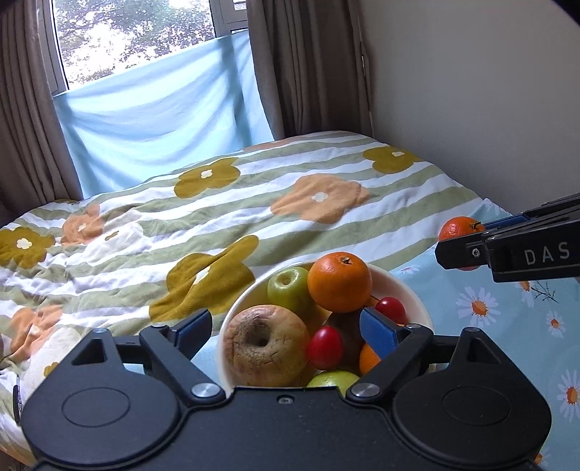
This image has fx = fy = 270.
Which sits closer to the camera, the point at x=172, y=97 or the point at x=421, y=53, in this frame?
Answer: The point at x=421, y=53.
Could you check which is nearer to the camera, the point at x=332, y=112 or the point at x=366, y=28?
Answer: The point at x=366, y=28.
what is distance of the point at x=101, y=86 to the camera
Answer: 37 in.
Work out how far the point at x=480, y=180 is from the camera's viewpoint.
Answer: 31 in.
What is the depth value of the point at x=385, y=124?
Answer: 48 in.
